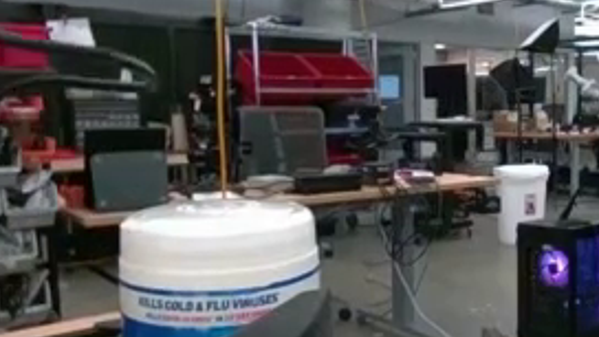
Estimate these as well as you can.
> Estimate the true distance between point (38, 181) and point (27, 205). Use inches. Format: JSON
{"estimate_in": 3.3}
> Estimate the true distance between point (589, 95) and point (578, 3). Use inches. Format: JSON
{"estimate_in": 31.8}
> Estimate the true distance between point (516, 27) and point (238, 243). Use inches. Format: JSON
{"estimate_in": 213.0}
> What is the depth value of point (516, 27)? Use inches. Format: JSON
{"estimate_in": 209.8}
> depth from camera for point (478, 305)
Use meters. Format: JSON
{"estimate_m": 3.258}
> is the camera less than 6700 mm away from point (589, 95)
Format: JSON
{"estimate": true}
